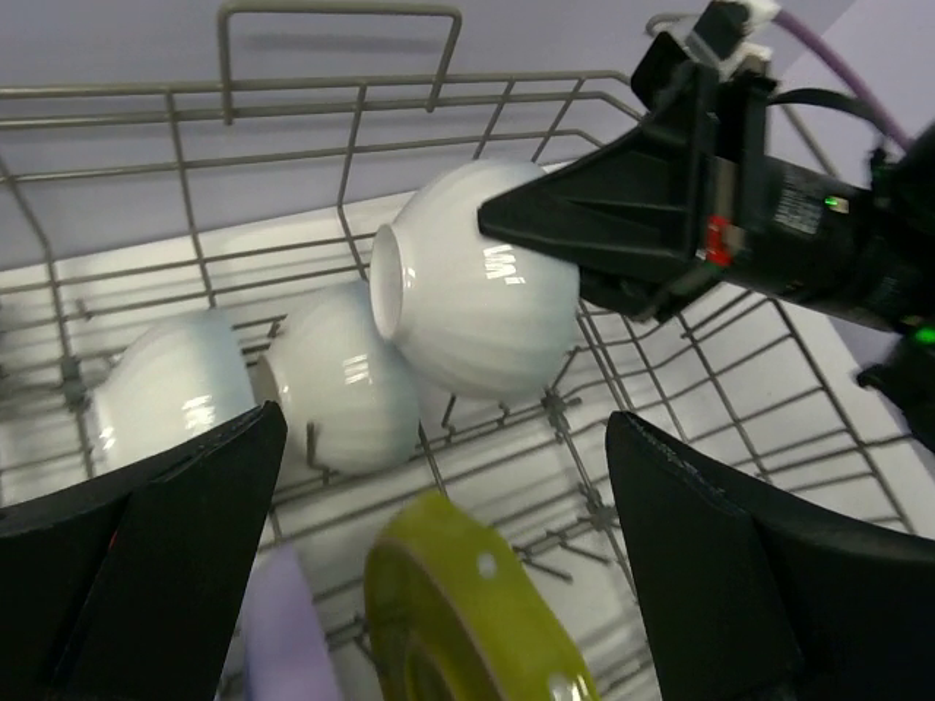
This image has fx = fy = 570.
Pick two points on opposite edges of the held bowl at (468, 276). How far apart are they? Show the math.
True size ≈ 10.4 cm
Edge pixels: (435, 178), (512, 402)
Apparent size = √((512 - 435)² + (402 - 178)²) = 237 px
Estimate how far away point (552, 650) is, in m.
0.18
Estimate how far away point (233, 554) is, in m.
0.12
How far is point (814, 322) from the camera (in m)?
0.64
